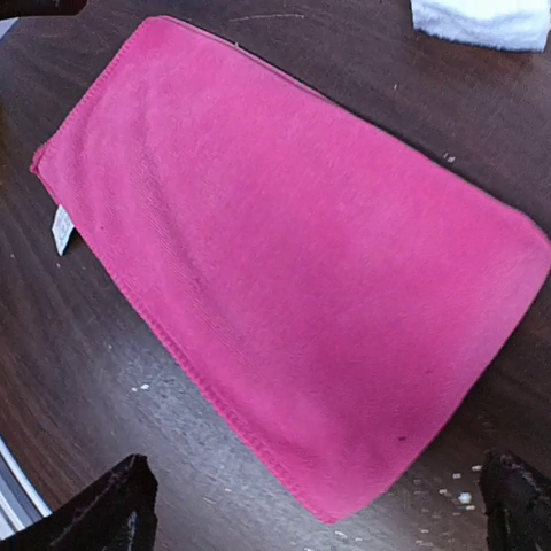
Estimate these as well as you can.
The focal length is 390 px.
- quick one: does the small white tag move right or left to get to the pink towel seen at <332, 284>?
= right
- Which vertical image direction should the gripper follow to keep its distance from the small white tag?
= down
